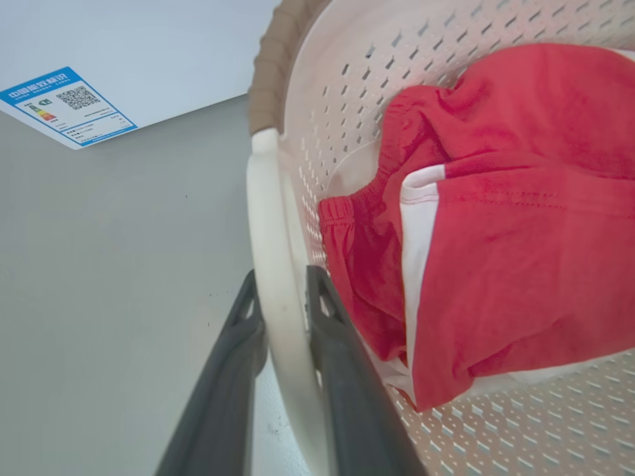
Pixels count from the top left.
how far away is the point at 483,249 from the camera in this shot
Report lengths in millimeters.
Roughly 153 mm from the viewpoint.
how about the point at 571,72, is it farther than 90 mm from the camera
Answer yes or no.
Yes
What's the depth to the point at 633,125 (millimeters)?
I'd estimate 162 mm.
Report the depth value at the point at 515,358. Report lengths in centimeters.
17 cm, roughly.
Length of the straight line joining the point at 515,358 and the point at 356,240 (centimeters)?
~10 cm
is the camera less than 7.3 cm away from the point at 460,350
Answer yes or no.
No
